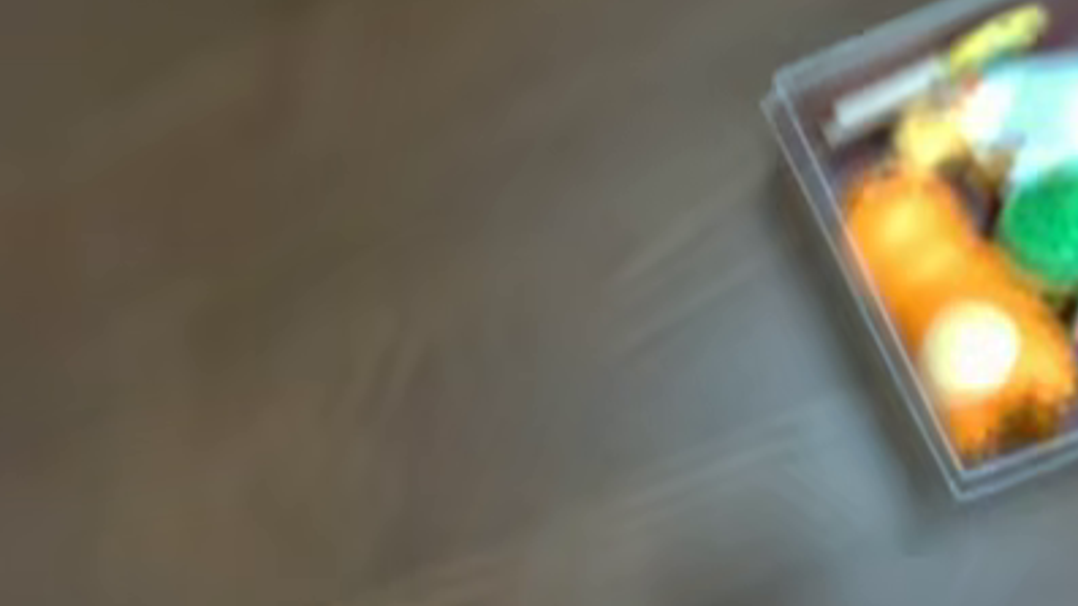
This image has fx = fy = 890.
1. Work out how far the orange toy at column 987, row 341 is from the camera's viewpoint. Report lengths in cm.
It's 37.6 cm away.
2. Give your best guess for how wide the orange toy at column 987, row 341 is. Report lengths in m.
Around 0.057 m across.
